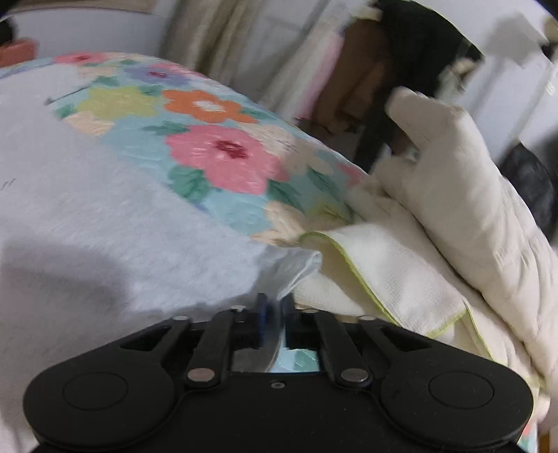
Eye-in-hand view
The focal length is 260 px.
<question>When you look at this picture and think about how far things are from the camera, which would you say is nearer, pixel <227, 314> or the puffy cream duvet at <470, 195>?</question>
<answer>pixel <227, 314></answer>
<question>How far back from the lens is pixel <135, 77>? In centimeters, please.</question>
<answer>roughly 39.2 centimeters</answer>
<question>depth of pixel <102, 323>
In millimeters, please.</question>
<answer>roughly 102 millimeters</answer>
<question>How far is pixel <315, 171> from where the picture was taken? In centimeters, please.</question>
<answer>roughly 37.4 centimeters</answer>
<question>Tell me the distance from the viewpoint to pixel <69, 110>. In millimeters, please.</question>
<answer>roughly 233 millimeters</answer>
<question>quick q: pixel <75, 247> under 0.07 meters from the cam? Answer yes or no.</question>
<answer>no</answer>
